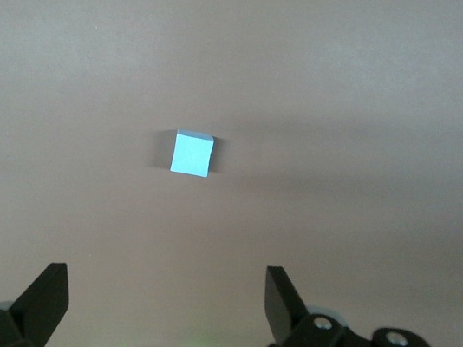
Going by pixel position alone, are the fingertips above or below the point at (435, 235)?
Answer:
below
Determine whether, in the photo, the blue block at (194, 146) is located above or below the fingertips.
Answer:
above
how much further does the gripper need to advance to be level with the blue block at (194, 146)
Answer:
about 14.4 inches
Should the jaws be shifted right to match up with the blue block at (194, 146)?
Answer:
yes
